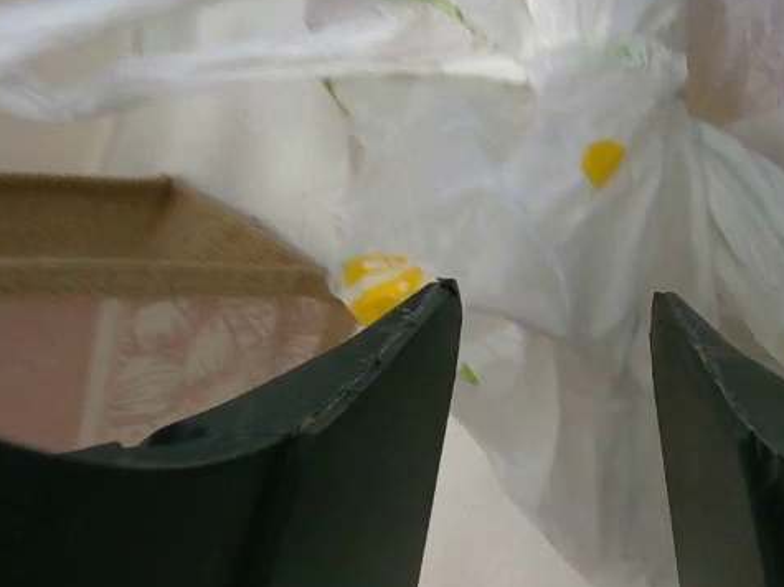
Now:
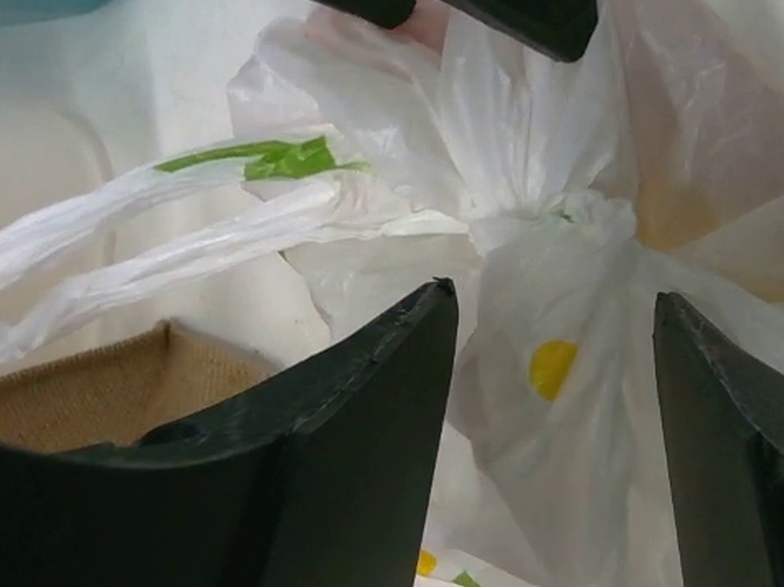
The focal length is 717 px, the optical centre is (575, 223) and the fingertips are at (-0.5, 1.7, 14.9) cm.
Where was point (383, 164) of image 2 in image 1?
out of view
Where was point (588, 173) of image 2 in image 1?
[653, 24]
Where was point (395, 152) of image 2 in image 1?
out of view
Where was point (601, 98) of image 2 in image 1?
out of view
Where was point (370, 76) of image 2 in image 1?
out of view
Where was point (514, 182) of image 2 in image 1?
[583, 24]
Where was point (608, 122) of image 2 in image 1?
out of view
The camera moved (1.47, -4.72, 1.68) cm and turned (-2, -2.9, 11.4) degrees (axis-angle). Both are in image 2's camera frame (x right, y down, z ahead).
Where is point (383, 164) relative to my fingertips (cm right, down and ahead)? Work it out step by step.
In image 1: out of view, so can't triangulate
Estimated depth ≈ 18.4 cm
Right of the camera = (x - centre x) * depth / focal length = (383 - 575) * 18.4 / 717 = -4.9 cm
Down from the camera = (y - centre y) * depth / focal length = (164 - 223) * 18.4 / 717 = -1.5 cm
Offset = (right, down, depth) - fingertips = (-4.9, -1.5, 18.4) - (-0.5, 1.7, 14.9) = (-4.4, -3.2, 3.5) cm
Would closing now pinch that exact spot? no
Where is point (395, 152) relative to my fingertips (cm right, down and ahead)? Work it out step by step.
In image 1: out of view, so can't triangulate
Estimated depth ≈ 18.2 cm
Right of the camera = (x - centre x) * depth / focal length = (395 - 575) * 18.2 / 717 = -4.6 cm
Down from the camera = (y - centre y) * depth / focal length = (152 - 223) * 18.2 / 717 = -1.8 cm
Offset = (right, down, depth) - fingertips = (-4.6, -1.8, 18.2) - (-0.5, 1.7, 14.9) = (-4.1, -3.5, 3.3) cm
Would closing now pinch that exact spot? no
